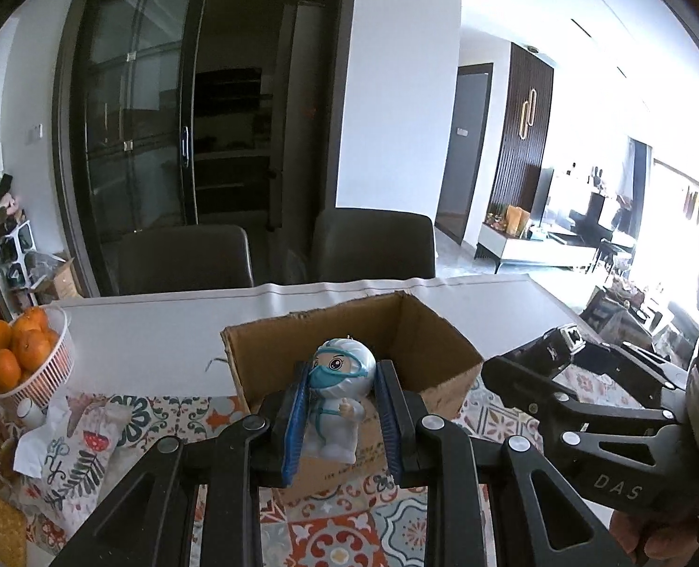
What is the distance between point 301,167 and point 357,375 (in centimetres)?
157.6

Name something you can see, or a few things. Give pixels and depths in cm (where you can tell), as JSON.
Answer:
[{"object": "patterned cloth bag", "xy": [77, 441]}, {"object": "small white figurine", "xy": [340, 399], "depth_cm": 10.1}, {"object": "open cardboard box", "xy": [439, 352], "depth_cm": 33.3}]

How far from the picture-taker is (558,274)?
8.900 feet

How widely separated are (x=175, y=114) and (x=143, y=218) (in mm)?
597

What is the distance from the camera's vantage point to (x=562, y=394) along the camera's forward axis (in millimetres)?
90

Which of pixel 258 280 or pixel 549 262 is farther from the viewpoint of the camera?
pixel 549 262

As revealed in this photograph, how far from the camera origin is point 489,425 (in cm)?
36.2

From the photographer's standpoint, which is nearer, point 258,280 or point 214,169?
point 258,280

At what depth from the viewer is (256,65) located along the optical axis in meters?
2.329

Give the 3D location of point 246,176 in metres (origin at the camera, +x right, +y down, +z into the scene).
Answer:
(-1.142, -1.219, 2.955)

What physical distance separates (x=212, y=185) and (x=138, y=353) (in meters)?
3.017

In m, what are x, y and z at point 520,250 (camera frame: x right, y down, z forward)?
(1.634, -0.328, 2.416)

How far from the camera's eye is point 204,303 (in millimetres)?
555

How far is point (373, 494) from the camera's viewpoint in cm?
27.1

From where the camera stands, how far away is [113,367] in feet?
1.191

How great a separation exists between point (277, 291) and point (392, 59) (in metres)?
1.268

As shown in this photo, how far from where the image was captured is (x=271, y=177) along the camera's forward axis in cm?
153.1

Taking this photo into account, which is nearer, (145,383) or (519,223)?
(145,383)
